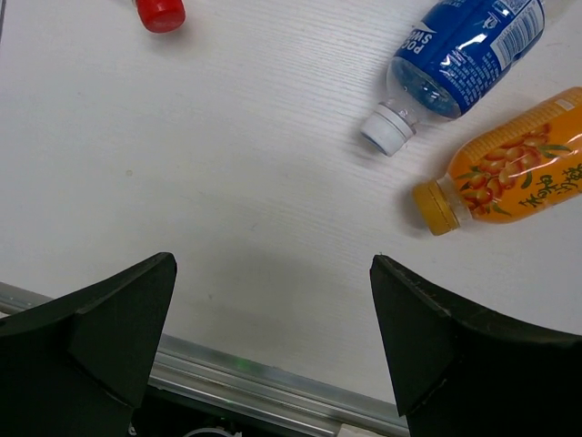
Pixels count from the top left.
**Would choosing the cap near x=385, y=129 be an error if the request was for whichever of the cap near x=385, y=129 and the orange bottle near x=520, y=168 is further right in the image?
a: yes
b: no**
a

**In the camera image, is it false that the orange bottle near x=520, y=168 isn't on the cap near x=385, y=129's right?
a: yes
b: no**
a

